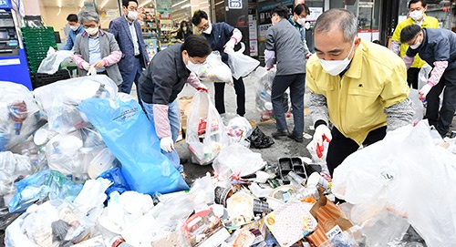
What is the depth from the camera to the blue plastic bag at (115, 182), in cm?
226.4
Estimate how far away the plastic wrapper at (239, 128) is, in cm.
321.7
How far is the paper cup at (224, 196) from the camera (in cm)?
206.8
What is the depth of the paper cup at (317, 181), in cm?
214.8
